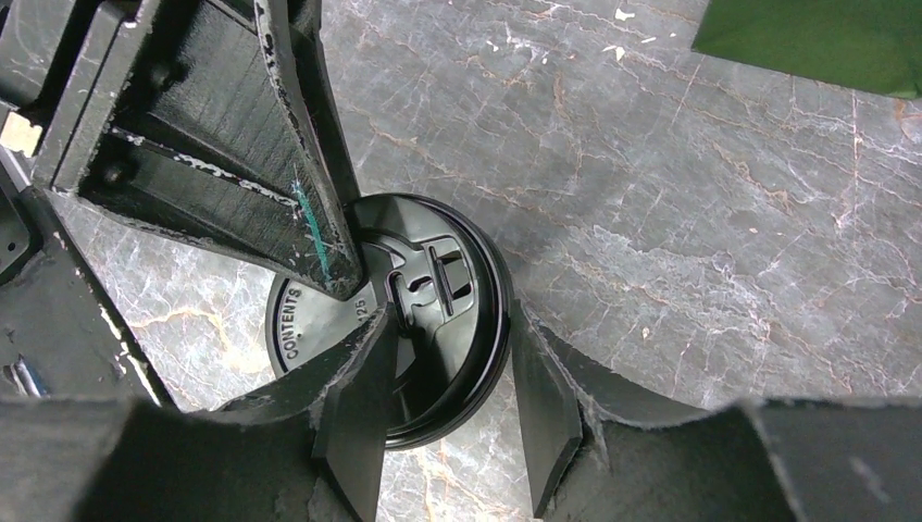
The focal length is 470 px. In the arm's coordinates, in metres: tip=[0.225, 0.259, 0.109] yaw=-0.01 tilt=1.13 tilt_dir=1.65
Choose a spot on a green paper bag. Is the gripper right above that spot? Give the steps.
Green paper bag: at (843, 42)
Where the gripper would land: (453, 315)
Error right in the picture ≈ 0.172 m
Error up in the picture ≈ 0.134 m
Picture right, in the arm's axes = (cos(yaw), sin(yaw)) = (cos(-0.01), sin(-0.01)) = (1.000, -0.010)
Picture up, in the arm's axes = (-sin(yaw), cos(yaw)) = (0.010, 1.000)
Move = error right * picture right + error up * picture up = 0.172 * (1.000, -0.010) + 0.134 * (0.010, 1.000) = (0.173, 0.132) m
Target = tip + move = (0.225, 0.259) + (0.173, 0.132) = (0.398, 0.391) m
Distance to move = sqrt(0.173^2 + 0.132^2) = 0.218 m
Lined up (within 0.02 m)? 0.218 >= 0.02, so no
